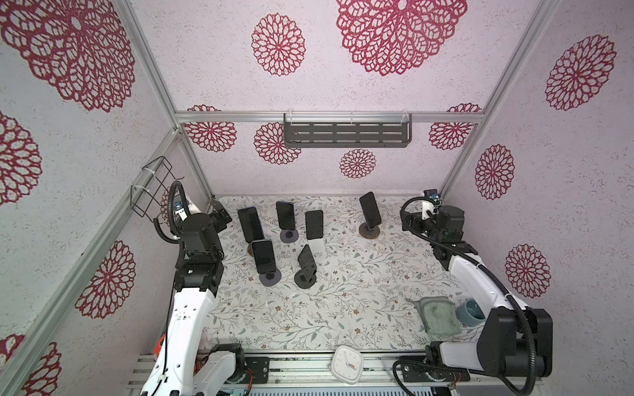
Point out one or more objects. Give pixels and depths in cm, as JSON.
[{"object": "black phone on white stand", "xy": [313, 216], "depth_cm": 96.0}, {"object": "black phone", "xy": [307, 261], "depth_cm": 87.5}, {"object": "black phone", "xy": [286, 217], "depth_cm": 99.6}, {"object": "purple grey round stand front", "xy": [268, 279], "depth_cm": 95.2}, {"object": "dark grey round stand", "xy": [304, 279], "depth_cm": 88.6}, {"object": "grey round stand back", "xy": [288, 236], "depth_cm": 108.4}]
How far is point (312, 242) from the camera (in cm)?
105.4
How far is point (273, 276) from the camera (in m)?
0.963
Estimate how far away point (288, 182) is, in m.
1.227
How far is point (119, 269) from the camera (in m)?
0.707
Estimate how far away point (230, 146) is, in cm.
107.0
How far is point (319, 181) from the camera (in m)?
1.233
